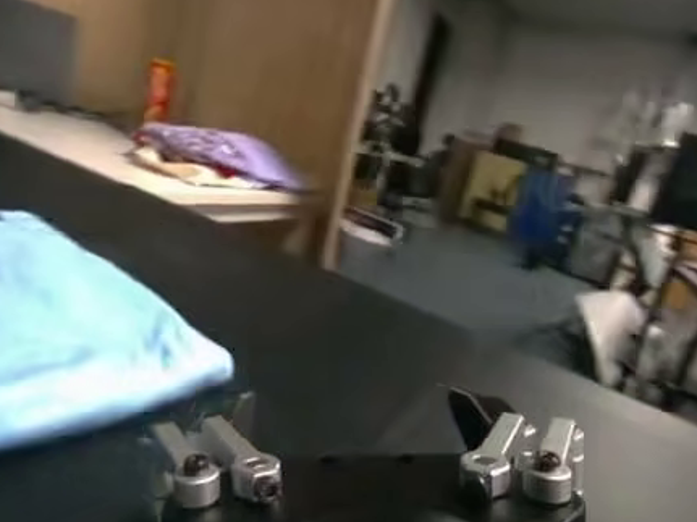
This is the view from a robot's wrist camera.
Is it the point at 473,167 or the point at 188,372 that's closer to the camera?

The point at 188,372.

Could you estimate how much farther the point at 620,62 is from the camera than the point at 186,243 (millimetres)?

5626mm.

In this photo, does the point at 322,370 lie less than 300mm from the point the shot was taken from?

No.

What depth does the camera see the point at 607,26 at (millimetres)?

6188mm.

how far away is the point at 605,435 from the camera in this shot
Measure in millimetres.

402mm.

